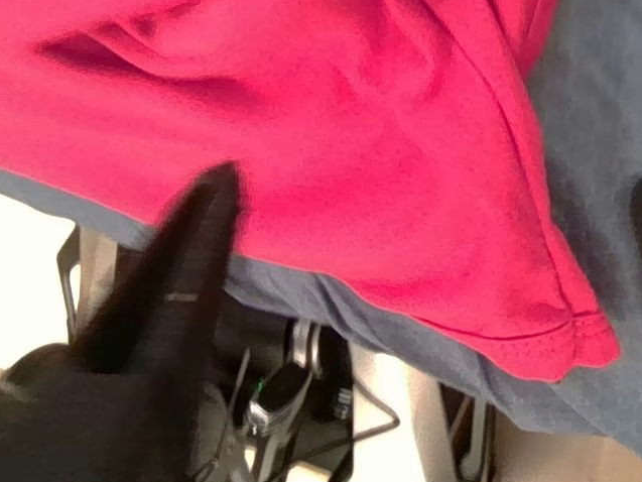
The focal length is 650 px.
### How much is the distance from the garment located at <539, 328> to pixel <364, 249>? Round it.
2 in

### How much is the distance from pixel <115, 152> to pixel <411, 253>? Round it.
5 in

### How much is the distance from pixel <475, 123> to pixel <318, 429>? Round it.
28 in

### How much is the distance from pixel <578, 478> to pixel <54, 152>? Round it.
35 in

### Checking: how far is pixel <578, 478> from my camera right now? Round it.
36 in

